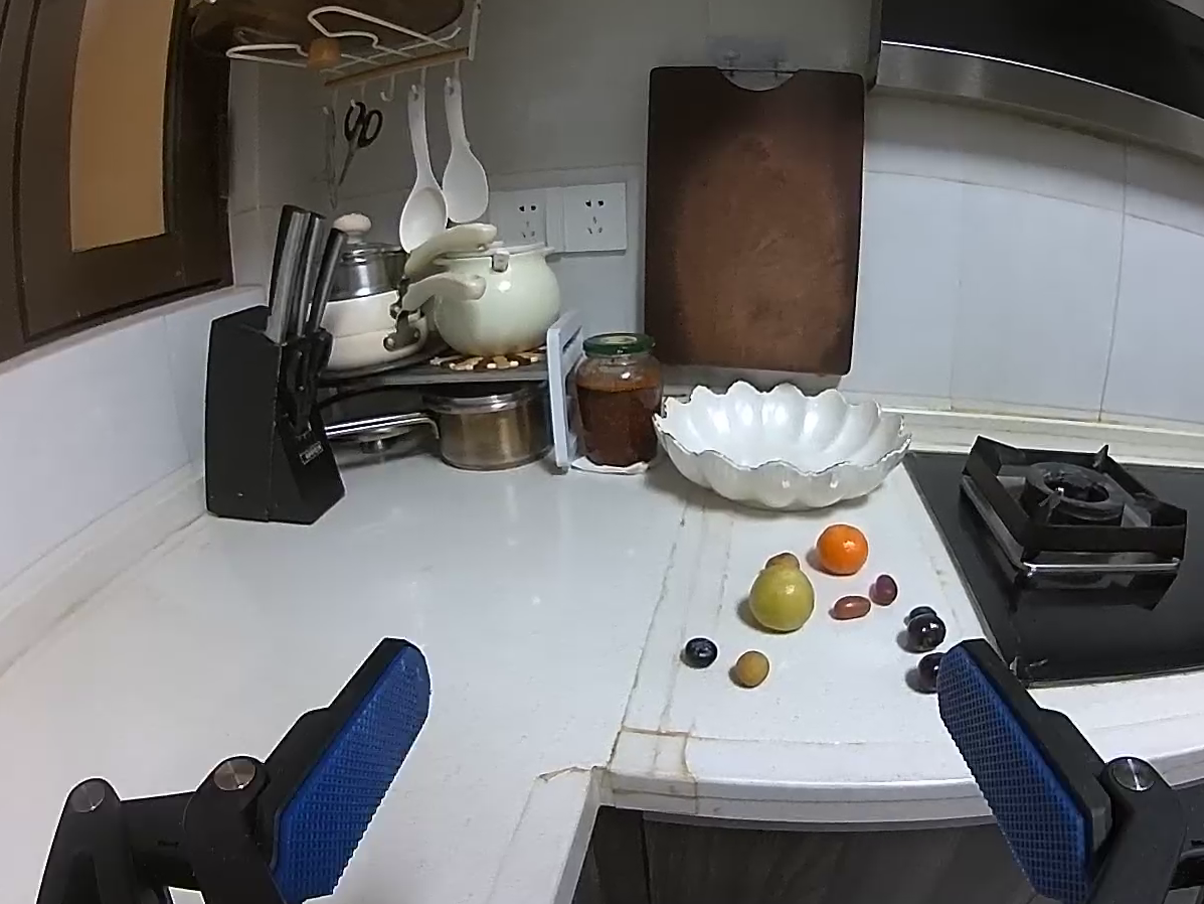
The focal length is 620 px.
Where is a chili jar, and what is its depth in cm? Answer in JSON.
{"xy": [620, 375], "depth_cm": 69.1}
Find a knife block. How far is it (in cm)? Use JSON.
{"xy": [268, 457], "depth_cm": 55.1}
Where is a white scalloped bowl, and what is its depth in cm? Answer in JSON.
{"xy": [854, 443], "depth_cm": 74.5}
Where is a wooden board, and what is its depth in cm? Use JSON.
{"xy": [753, 179], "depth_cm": 70.3}
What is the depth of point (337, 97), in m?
0.636
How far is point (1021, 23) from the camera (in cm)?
48.0
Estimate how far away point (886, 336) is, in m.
0.786
